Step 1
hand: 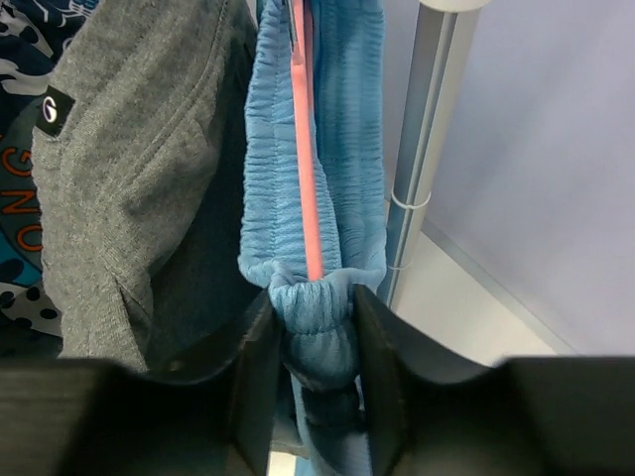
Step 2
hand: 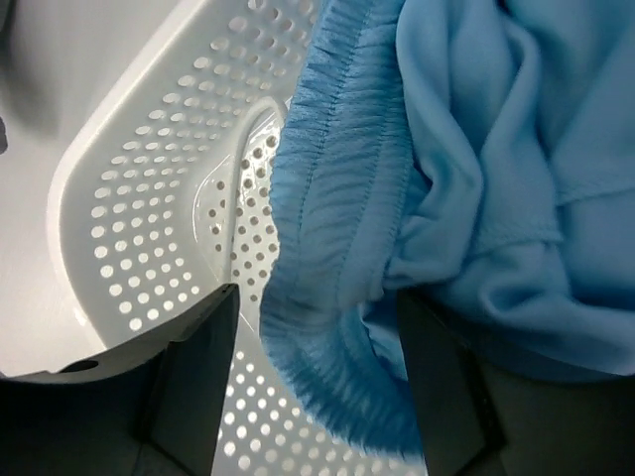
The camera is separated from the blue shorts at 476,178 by 11.0 centimetres.
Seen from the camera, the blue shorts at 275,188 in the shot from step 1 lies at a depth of 14.3 centimetres.
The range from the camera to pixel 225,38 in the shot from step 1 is 18.4 centimetres.
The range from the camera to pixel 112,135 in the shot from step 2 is 17.9 centimetres.
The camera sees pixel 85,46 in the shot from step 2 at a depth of 26.4 centimetres.
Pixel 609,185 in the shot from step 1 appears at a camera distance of 32.8 centimetres.
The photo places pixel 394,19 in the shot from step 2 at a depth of 12.3 centimetres.
